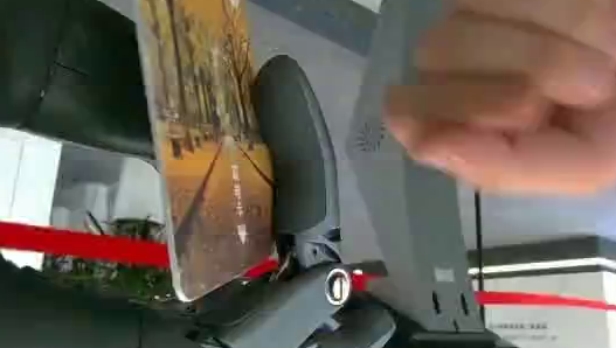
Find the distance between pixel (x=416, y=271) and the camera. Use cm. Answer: 108.8 cm
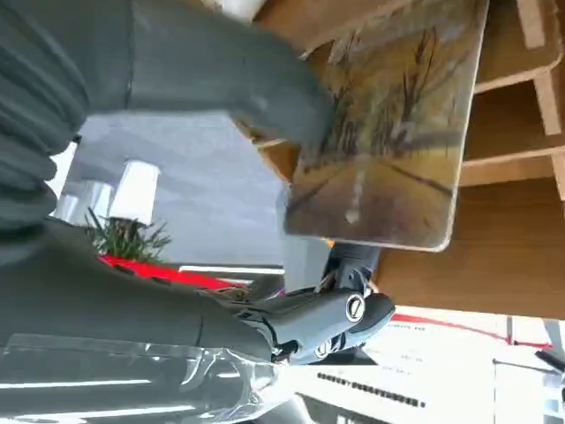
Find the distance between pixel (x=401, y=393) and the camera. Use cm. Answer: 461.9 cm
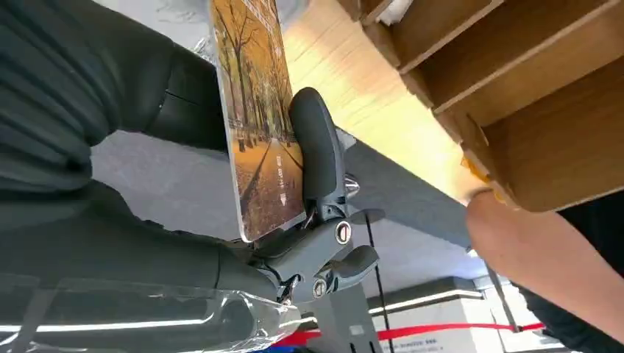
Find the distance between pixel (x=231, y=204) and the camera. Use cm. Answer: 211.0 cm
